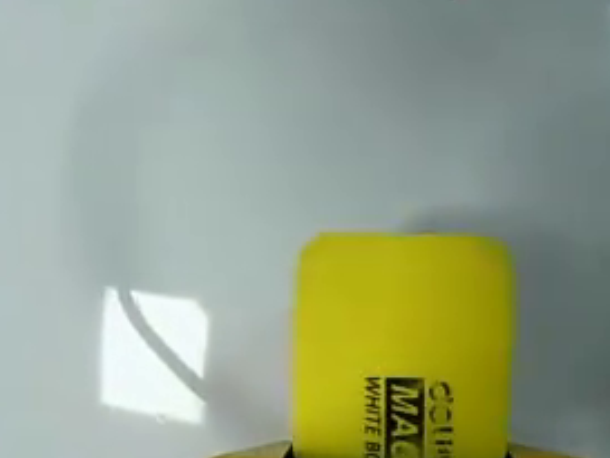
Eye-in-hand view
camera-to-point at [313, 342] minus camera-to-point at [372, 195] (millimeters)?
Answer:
-67
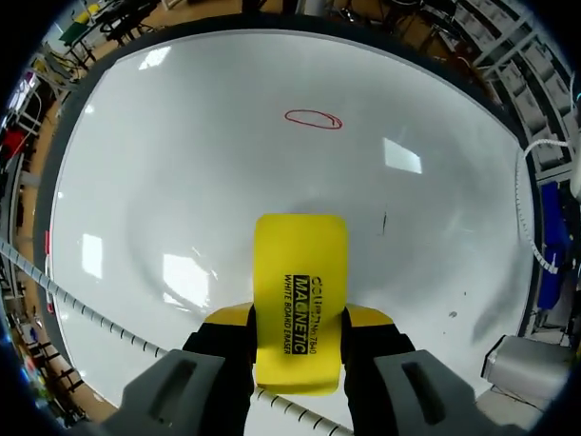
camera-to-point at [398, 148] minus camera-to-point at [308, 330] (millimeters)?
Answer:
79
